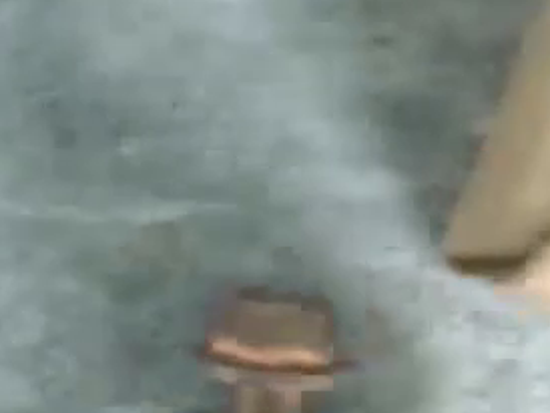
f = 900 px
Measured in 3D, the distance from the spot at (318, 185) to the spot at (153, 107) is 2 cm.
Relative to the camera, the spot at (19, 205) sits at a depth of 10 cm.
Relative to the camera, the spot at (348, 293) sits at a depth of 10 cm.
